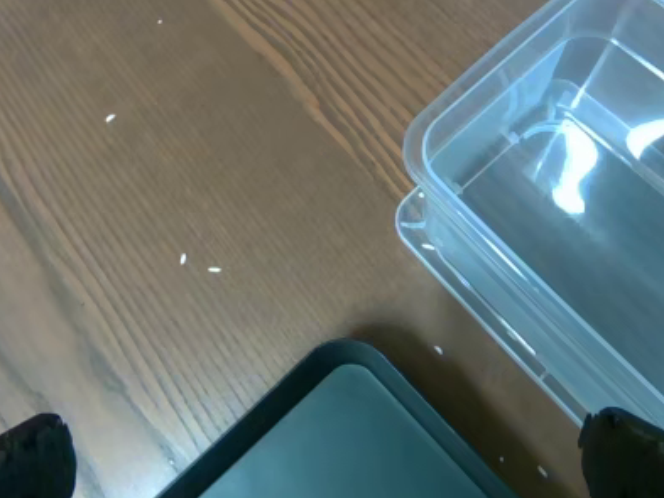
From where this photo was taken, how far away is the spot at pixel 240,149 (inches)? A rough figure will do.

14 in

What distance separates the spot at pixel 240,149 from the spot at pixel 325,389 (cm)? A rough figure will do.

16 cm

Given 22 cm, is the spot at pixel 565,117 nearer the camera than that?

nope

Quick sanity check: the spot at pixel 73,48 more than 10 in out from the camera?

yep

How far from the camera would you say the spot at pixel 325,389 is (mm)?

301 mm

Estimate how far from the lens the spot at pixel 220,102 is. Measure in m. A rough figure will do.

0.36 m

